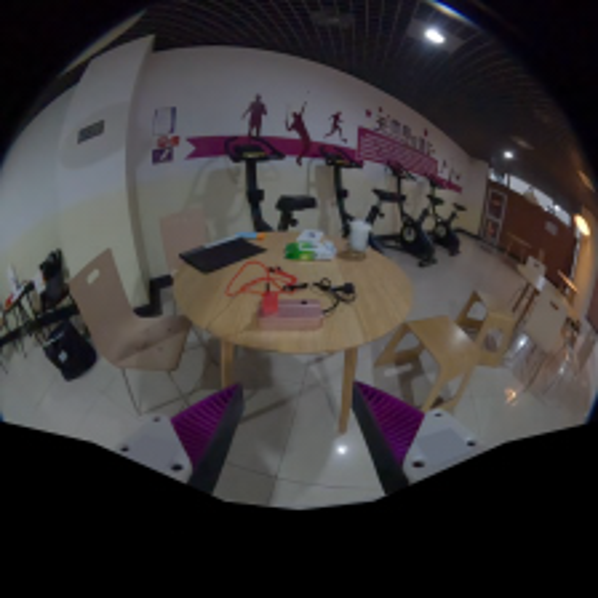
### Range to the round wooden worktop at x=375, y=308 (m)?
0.663 m

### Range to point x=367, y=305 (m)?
0.673 m

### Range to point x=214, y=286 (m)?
0.711 m

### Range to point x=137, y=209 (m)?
1.635 m

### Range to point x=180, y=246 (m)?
1.478 m

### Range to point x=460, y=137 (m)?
3.331 m

